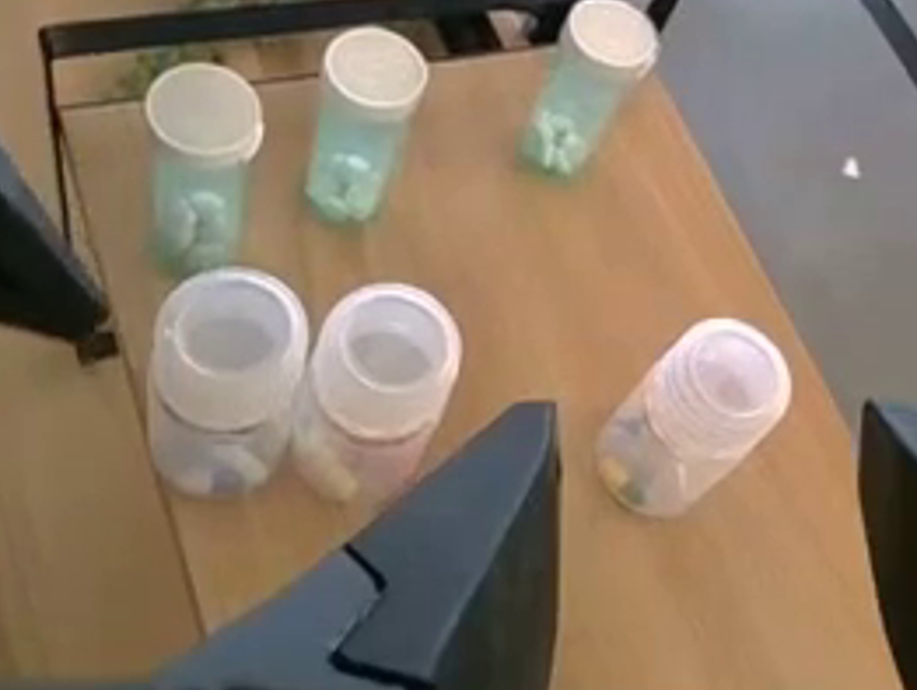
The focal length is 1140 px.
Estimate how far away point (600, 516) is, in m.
0.32
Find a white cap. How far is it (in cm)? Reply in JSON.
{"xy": [229, 323], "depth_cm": 24.6}
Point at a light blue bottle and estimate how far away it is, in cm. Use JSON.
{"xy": [610, 43], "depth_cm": 32.5}
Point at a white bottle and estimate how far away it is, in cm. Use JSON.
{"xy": [712, 401], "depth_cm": 27.8}
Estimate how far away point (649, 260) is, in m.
0.37
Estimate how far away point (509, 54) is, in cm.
39.5
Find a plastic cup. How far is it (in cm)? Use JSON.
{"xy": [204, 110], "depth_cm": 26.7}
